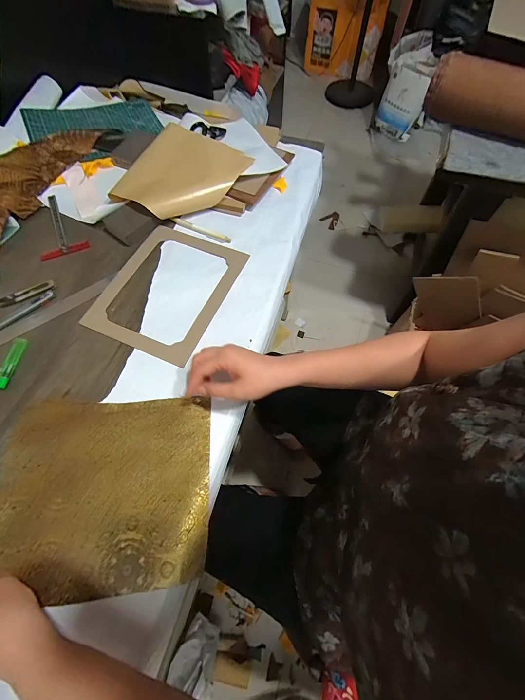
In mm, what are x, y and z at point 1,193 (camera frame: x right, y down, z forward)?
(-507, -303, 599)

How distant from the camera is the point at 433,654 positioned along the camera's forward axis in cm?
19.1

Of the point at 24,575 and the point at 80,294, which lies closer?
the point at 24,575

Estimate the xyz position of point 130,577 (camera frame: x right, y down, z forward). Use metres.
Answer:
(-0.154, 0.264, 0.358)

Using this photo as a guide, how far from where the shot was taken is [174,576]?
0.36 metres

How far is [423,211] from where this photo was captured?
4.220 ft

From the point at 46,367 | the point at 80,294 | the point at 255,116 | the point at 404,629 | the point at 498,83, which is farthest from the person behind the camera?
the point at 255,116

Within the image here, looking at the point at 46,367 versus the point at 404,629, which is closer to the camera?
the point at 404,629

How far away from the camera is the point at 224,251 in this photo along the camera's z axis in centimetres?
58.6

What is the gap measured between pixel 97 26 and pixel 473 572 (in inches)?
66.34

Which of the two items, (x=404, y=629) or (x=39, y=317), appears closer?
(x=404, y=629)

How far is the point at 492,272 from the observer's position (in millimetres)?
856

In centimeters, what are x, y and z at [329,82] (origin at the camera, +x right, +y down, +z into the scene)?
(47.3, -188.8, 217.9)

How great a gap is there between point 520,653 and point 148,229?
2.236ft

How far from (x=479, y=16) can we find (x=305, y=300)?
924mm

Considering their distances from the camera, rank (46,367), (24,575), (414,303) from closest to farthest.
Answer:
(24,575), (46,367), (414,303)

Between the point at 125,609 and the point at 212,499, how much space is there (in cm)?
15.1

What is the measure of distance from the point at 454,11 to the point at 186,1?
744 millimetres

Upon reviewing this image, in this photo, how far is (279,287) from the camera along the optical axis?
1.821ft

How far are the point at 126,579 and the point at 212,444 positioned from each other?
176 millimetres

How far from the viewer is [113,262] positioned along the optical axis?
1.892 ft

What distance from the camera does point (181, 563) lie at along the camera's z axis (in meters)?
0.37

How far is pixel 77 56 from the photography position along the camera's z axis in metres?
1.18
